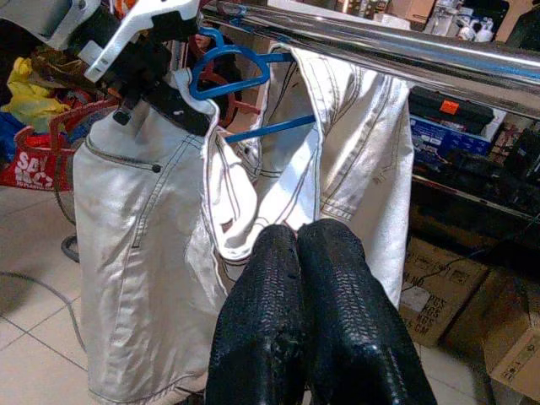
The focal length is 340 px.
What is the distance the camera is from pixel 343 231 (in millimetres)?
85

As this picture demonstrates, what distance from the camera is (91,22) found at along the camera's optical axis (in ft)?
0.98

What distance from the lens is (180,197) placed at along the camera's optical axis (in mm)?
423

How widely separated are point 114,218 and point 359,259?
39.6 centimetres

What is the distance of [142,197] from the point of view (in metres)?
0.41

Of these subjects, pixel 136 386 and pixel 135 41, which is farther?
pixel 136 386

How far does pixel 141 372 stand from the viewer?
0.51m

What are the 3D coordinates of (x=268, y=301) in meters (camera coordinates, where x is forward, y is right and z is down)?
(0.061, 0.000, 0.019)

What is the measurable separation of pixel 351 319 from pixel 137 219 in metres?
0.40

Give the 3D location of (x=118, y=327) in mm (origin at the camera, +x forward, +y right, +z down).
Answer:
(465, -207, 179)

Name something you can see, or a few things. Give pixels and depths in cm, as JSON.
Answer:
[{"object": "jeans", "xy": [152, 254], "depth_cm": 45.0}]

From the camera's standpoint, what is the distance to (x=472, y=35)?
50.97 inches

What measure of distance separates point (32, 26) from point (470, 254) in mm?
1186

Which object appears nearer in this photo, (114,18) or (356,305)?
(356,305)

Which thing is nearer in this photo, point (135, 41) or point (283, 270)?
point (283, 270)

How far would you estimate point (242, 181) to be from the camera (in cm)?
36.8

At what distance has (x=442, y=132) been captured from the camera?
1060 millimetres

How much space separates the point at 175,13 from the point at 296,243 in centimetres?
27.7
